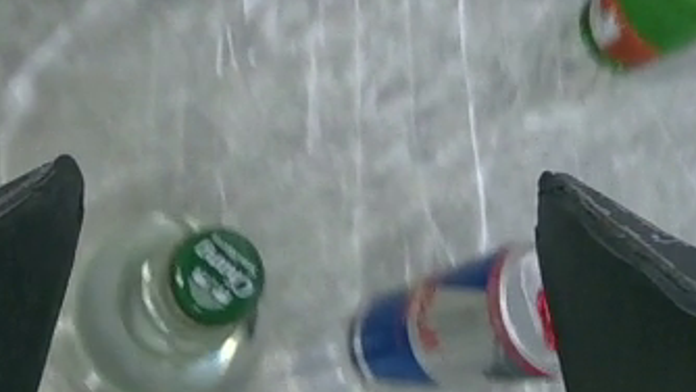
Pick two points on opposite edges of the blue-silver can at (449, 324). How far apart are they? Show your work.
Actual size: about 4.5 cm
Edge pixels: (438, 273), (462, 383)
Apparent size = sqrt((462 - 438)^2 + (383 - 273)^2) = 113 px
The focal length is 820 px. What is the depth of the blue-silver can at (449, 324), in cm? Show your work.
Depth = focal length * actual size / apparent size = 820 * 4.5 / 113 = 32.7 cm
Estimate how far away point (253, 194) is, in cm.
41.8
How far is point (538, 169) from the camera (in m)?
0.502
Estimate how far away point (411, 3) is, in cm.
51.0
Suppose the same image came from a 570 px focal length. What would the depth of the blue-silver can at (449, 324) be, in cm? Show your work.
Depth = focal length * actual size / apparent size = 570 * 4.5 / 113 = 22.7 cm
